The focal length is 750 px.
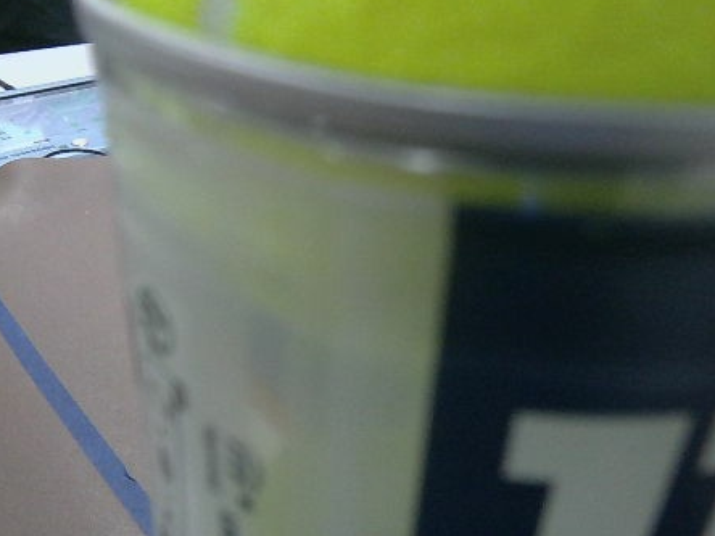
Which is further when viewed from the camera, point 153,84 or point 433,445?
point 153,84

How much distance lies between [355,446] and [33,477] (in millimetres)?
208

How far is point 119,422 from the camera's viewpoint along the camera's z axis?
33.0 centimetres

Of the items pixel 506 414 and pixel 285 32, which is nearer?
pixel 506 414

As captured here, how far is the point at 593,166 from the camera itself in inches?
6.19

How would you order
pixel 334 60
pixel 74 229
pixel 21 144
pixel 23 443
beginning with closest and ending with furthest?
1. pixel 334 60
2. pixel 23 443
3. pixel 74 229
4. pixel 21 144

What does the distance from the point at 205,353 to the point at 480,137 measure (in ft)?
0.255

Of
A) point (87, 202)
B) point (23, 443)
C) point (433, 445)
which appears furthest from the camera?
point (87, 202)

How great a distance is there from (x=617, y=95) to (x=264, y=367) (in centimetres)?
9.9

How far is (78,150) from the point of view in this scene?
0.764 meters

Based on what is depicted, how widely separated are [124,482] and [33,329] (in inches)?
4.90

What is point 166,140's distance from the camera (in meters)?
0.187

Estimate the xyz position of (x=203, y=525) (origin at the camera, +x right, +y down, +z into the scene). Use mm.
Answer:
(-36, 60, 171)

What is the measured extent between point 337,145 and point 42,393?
0.245m

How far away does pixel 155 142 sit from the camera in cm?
19.2

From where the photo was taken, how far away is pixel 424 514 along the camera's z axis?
14.7 cm

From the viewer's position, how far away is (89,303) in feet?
1.336

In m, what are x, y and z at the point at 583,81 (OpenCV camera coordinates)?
(0.051, -0.042, 0.171)

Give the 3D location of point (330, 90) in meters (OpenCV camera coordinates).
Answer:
(-0.006, -0.039, 0.167)

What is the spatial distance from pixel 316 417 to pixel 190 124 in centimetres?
7.9

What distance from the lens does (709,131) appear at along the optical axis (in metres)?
0.165

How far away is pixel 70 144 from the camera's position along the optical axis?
2.560 ft

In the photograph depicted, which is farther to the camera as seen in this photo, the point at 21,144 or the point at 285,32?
the point at 21,144
